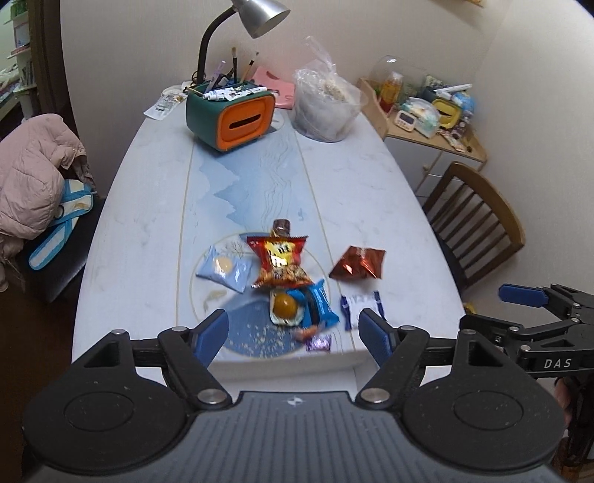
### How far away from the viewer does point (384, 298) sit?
52.2 cm.

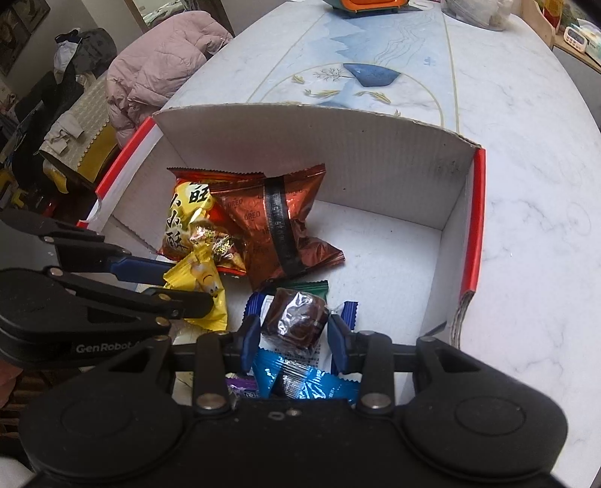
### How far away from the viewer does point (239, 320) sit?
23.2 cm.

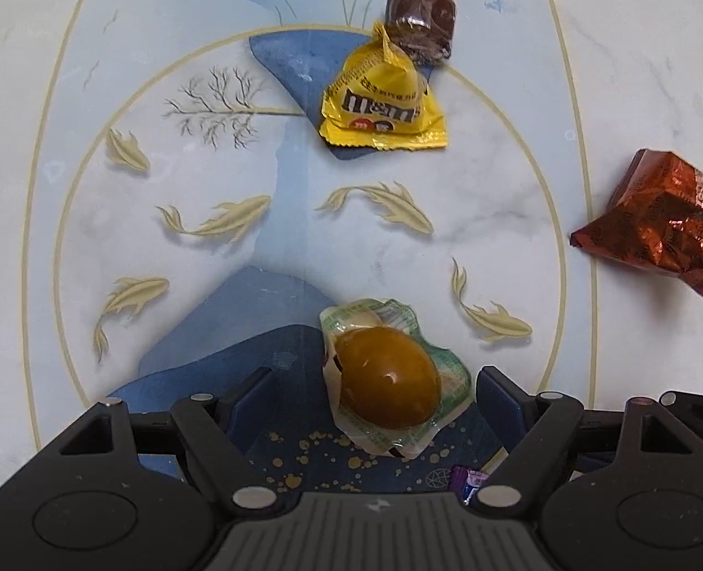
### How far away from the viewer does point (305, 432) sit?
17.4 cm.

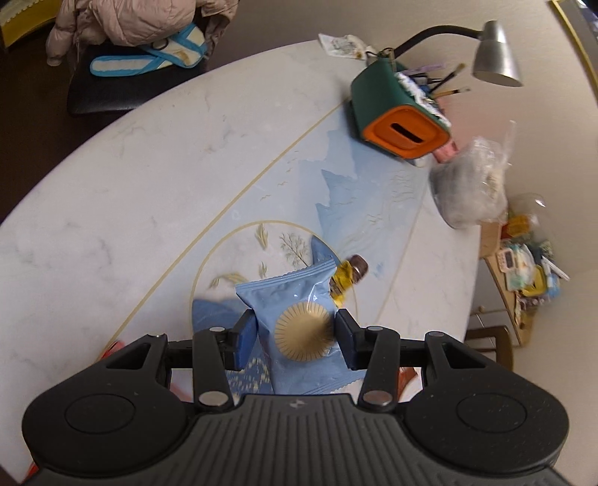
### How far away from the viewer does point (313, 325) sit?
15.0 cm.

